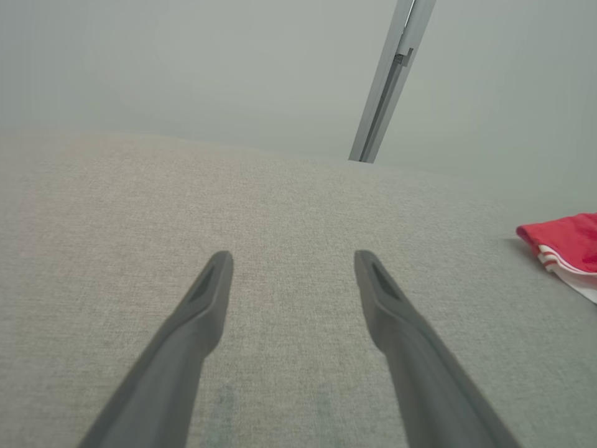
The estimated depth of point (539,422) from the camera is 6.2 inches.
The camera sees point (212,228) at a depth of 9.2 inches.
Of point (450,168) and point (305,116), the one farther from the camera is point (450,168).
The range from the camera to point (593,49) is 25.0 inches.
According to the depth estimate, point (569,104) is 27.5 inches from the camera.
